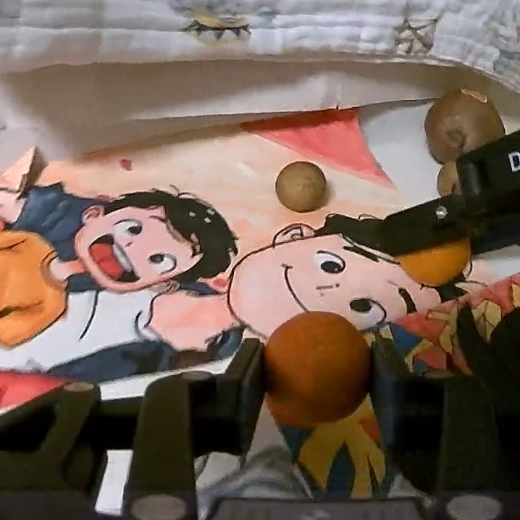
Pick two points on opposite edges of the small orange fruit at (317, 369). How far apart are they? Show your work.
True span ~ 3.1 cm
Edges: (317, 311), (317, 424)
Span in the image = 424 - 311 = 113 px
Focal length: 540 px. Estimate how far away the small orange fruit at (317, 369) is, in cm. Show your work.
Distance from the camera = focal length * true span / span in the image = 540 * 3.1 / 113 = 14.8 cm
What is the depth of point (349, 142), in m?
0.34
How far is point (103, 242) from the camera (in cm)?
24.7
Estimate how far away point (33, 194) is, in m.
0.26
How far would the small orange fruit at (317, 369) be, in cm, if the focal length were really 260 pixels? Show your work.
Distance from the camera = focal length * true span / span in the image = 260 * 3.1 / 113 = 7.1 cm
